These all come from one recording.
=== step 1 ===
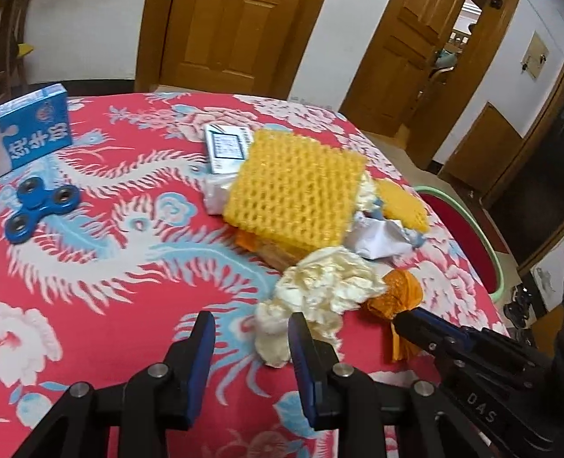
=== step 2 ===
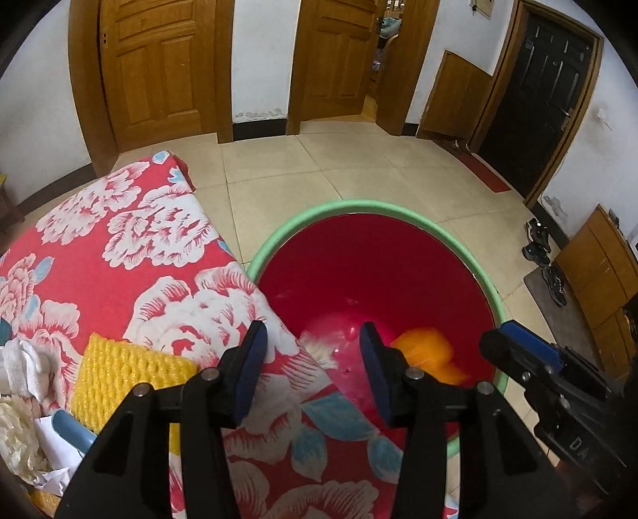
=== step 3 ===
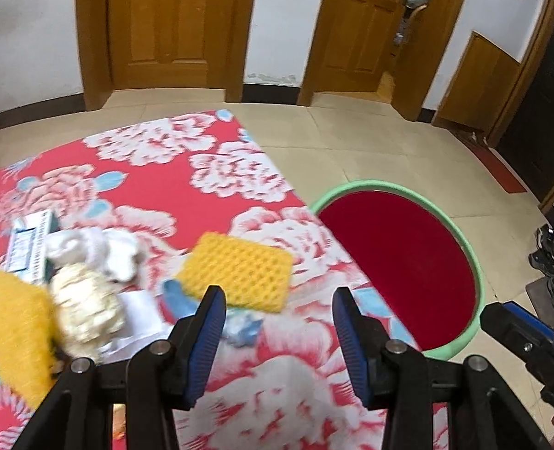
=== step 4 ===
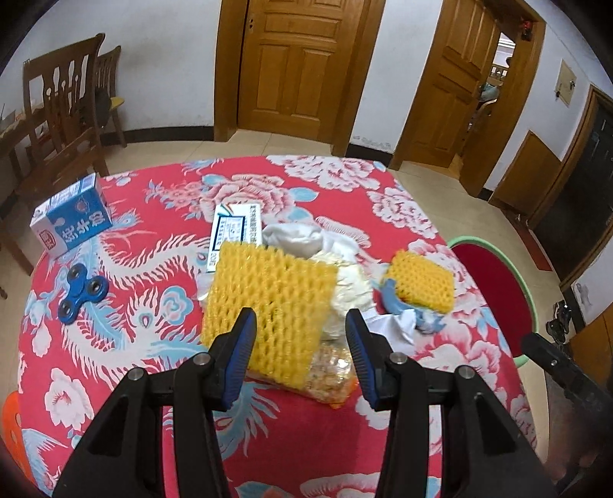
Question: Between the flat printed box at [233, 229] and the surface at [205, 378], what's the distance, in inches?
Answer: 6.6 inches

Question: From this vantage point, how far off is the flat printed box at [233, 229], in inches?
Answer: 8.6 inches

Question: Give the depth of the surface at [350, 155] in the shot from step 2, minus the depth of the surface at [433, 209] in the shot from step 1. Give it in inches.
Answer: 36.2 inches

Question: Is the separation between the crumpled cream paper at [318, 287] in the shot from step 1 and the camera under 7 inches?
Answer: yes

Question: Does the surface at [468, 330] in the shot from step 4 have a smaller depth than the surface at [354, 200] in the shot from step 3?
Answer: yes

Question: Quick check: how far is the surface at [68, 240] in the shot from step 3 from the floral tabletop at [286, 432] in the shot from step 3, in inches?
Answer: 7.8 inches

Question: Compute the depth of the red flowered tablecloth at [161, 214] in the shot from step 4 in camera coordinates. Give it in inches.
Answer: 9.6 inches

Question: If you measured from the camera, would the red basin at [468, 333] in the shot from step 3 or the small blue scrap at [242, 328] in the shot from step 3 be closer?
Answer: the small blue scrap

